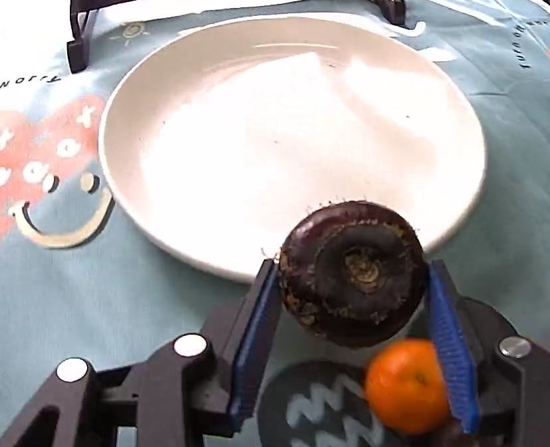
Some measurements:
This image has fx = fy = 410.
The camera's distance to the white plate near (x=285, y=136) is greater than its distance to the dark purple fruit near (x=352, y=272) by 16.7 cm.
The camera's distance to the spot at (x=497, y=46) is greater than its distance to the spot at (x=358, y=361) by 16.8 cm.
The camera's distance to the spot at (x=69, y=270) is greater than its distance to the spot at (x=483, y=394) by 14.9 cm.
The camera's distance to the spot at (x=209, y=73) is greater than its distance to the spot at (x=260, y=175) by 5.5 cm.
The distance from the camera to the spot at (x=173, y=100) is 29.4 cm.
